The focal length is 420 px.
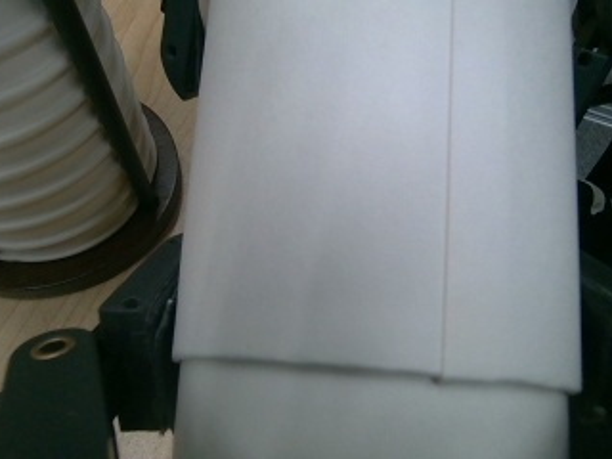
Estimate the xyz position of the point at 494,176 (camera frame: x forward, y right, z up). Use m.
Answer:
(0.060, 0.028, 0.008)

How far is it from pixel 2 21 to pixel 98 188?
65mm

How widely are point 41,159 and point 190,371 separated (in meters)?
0.094

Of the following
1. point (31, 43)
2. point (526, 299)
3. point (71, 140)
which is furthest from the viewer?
point (71, 140)

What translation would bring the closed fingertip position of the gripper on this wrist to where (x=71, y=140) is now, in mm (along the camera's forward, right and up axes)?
(13, -83, 34)

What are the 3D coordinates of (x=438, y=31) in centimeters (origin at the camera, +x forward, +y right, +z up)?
(6.2, 2.0, 3.0)

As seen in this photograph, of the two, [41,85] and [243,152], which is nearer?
[243,152]

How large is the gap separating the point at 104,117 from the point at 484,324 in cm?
12.1

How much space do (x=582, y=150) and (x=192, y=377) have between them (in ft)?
4.105

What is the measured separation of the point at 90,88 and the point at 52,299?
3.71 inches

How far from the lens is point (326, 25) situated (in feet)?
0.207

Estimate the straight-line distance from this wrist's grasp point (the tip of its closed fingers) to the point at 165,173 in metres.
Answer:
0.114

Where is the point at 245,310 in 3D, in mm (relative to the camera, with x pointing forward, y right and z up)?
(61, -9, -12)

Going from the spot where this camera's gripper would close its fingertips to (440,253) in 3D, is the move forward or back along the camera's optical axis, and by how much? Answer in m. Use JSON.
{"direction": "back", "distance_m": 0.055}

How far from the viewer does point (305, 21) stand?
64 millimetres

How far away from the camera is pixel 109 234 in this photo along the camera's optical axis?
17.0cm

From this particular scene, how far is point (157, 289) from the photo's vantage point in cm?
7.4

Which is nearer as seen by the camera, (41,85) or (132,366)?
(132,366)

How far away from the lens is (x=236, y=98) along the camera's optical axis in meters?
0.066

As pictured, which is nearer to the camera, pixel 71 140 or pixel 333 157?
pixel 333 157

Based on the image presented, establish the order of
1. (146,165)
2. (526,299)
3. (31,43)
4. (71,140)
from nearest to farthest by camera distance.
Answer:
(526,299)
(31,43)
(71,140)
(146,165)

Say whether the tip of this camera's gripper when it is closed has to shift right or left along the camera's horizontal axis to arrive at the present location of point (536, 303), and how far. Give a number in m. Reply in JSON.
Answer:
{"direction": "right", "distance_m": 0.021}

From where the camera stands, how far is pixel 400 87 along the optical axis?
0.201 ft

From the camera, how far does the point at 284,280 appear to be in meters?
0.060

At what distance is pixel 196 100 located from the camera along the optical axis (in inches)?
8.87

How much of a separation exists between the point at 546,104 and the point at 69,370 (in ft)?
0.269

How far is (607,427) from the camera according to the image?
6.8 centimetres
